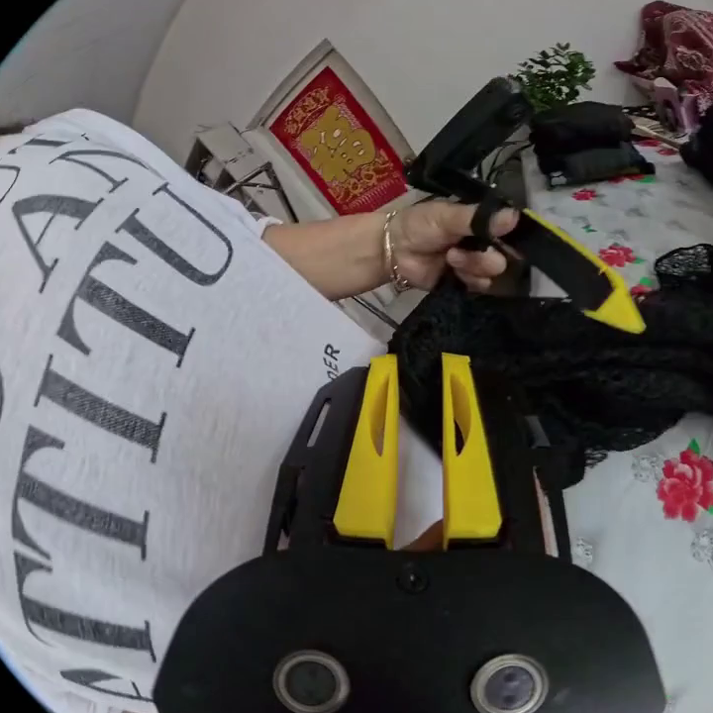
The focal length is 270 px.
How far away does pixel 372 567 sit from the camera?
1.75 inches

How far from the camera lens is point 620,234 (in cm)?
38.8

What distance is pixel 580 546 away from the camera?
180mm

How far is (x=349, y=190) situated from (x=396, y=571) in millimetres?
2339

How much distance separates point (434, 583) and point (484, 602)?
0.034 ft

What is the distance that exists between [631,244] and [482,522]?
670 mm

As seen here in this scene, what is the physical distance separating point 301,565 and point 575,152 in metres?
1.025

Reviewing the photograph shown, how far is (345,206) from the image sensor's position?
2.071 meters

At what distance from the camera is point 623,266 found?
1.134ft

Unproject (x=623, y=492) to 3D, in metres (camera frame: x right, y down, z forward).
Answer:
(0.278, 0.147, 0.180)

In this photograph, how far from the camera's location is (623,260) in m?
0.351

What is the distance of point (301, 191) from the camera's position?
194.0 centimetres

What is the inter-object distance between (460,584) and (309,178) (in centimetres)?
241.1

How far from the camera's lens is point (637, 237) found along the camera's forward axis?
0.352 metres

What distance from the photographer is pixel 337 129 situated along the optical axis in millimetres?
1603

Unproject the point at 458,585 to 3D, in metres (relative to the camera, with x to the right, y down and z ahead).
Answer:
(0.017, 0.043, 0.038)

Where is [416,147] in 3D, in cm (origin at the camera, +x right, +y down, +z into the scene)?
(33.0, -134.0, 144.2)
